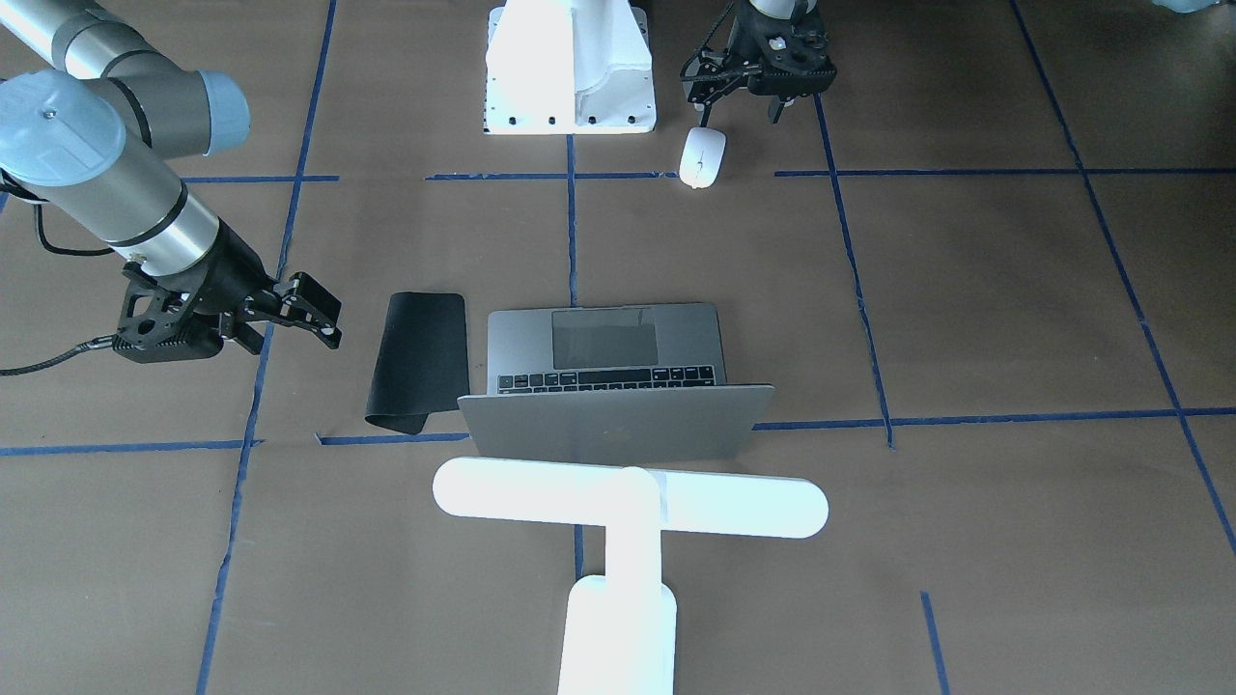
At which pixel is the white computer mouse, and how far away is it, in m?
(704, 149), 1.001 m
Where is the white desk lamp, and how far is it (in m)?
(620, 629), 0.421 m
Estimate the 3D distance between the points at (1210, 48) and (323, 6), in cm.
155.1
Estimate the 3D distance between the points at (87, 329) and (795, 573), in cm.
94.3
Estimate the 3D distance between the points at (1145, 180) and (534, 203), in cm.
96.1
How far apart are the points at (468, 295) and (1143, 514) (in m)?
0.897
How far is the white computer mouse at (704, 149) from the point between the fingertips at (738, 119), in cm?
17.7
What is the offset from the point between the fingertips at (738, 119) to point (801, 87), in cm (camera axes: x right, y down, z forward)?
3.3, 2.8, -17.0
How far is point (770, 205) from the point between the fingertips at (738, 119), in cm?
19.4
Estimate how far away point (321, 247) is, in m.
0.924
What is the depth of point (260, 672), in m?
0.710
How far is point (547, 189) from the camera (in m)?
0.982
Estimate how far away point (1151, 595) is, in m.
0.783
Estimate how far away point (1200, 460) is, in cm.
85.4
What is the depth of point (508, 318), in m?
0.892
